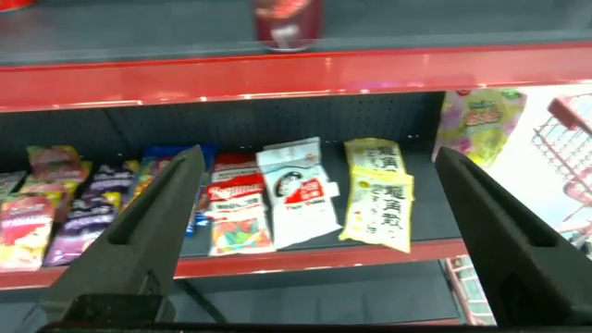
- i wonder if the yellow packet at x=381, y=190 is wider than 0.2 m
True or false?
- False.
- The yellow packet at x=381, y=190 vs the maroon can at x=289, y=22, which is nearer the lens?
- The maroon can.
